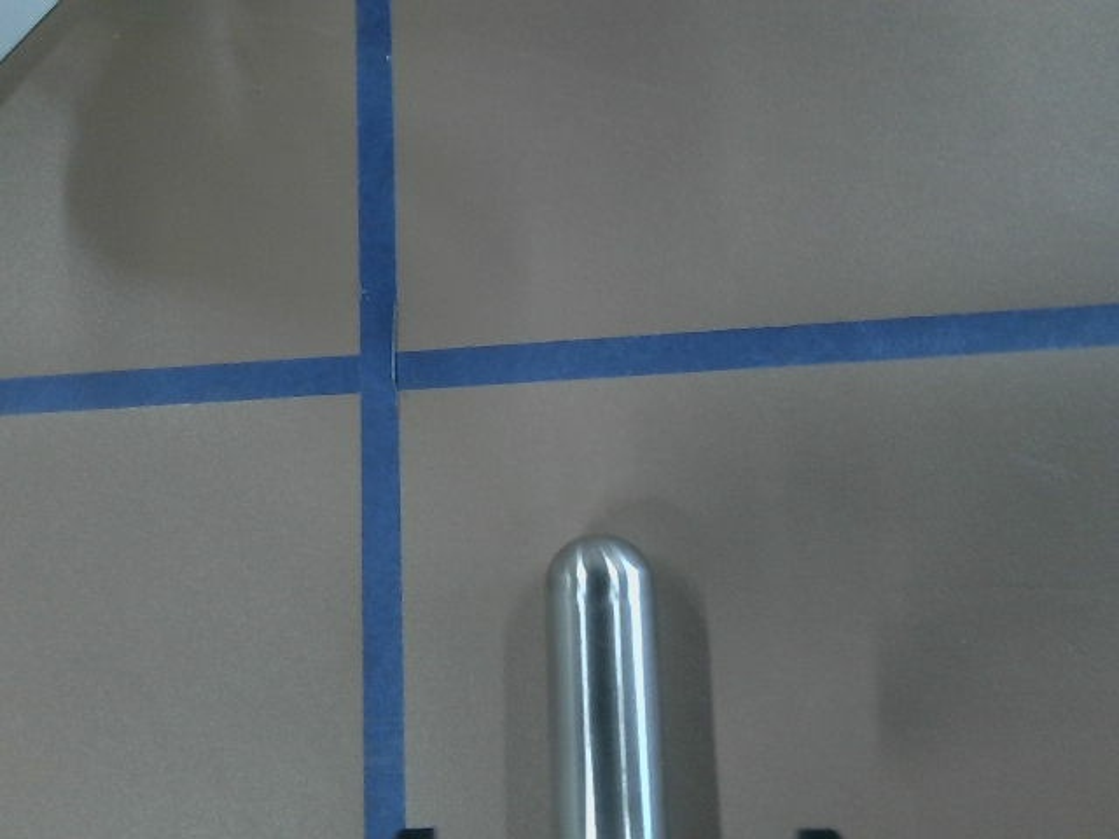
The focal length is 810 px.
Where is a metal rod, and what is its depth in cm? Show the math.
Pixel: (600, 584)
Edge pixels: (552, 690), (657, 686)
Span in the image = sqrt((657 - 552)^2 + (690 - 686)^2) = 105 px
Physical span: about 2.4 cm
Distance = focal length * physical span / span in the image = 810 * 2.4 / 105 = 18.5 cm
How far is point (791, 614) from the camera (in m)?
0.18
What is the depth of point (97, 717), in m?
0.20
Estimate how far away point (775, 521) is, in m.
0.19
